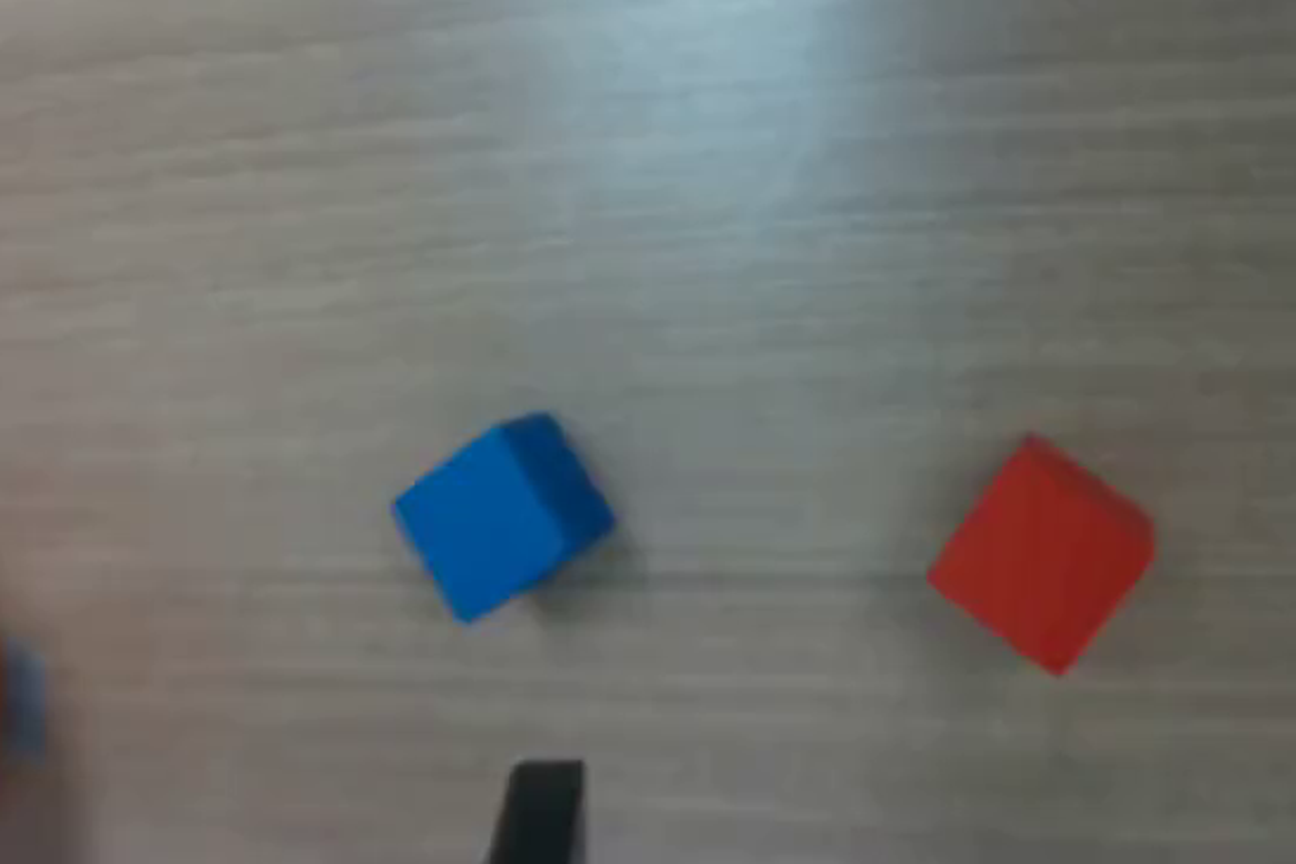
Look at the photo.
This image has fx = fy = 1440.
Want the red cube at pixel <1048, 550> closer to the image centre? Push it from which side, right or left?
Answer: Right
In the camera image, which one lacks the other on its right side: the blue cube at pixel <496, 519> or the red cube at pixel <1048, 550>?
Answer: The red cube
